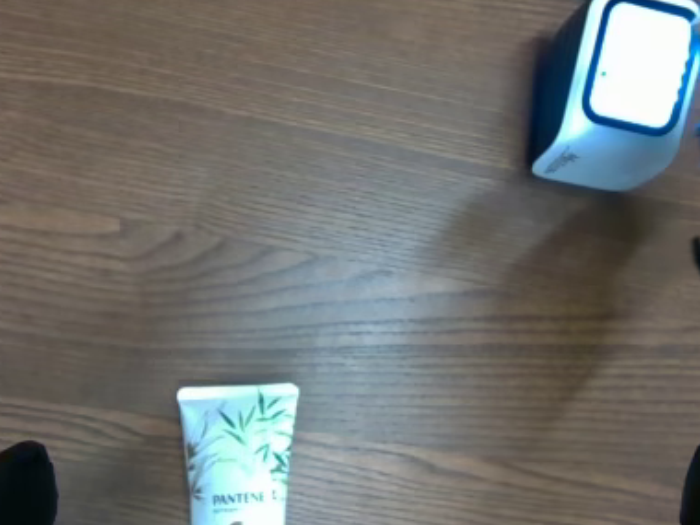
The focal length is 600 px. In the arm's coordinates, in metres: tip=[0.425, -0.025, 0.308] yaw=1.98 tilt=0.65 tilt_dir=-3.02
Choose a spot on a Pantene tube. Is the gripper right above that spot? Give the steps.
Pantene tube: pixel (234, 417)
Where the gripper would land: (259, 388)
Error right in the picture ≈ -0.016 m
Error up in the picture ≈ -0.018 m
Picture right, in the arm's axes = (cos(yaw), sin(yaw)) = (cos(1.98), sin(1.98)) = (-0.398, 0.917)
Picture up, in the arm's axes = (-sin(yaw), cos(yaw)) = (-0.917, -0.398)
Move = error right × picture right + error up × picture up = -0.016 × (-0.398, 0.917) + (-0.018) × (-0.917, -0.398) = (0.023, -0.008) m
New position = tip + move = (0.425, -0.025) + (0.023, -0.008) = (0.448, -0.033) m
Distance to move = √(0.023² + (-0.008)²) = 0.024 m
Lined up (within 0.02 m)? 0.024 ≥ 0.02, so no
